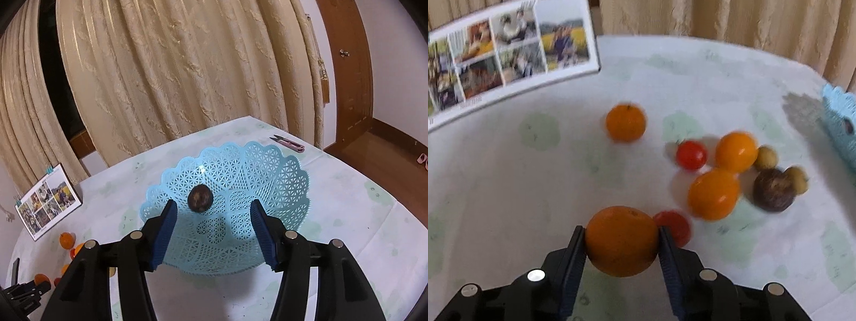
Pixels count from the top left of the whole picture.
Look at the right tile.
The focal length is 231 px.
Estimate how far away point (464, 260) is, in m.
0.139
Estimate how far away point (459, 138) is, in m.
0.237
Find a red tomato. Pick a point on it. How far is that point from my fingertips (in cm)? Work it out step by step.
Where the fingertips would meet: pixel (621, 233), depth ≈ 13.1 cm
Red tomato: pixel (677, 226), depth ≈ 13.9 cm
Forward = object depth - fingertip depth = 13.9 - 13.1 = 0.8 cm
Right of the fingertips ≈ 3.5 cm
Down from the fingertips ≈ -0.2 cm
Distance = sqrt(forward^2 + right^2 + down^2) = sqrt(0.8^2 + 3.5^2 + (-0.2)^2) = 3.6 cm
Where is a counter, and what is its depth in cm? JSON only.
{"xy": [482, 188], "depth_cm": 18.6}
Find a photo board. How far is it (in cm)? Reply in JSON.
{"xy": [501, 53], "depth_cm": 25.8}
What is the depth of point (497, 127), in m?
0.246
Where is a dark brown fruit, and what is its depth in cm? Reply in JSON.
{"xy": [773, 190], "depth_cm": 15.4}
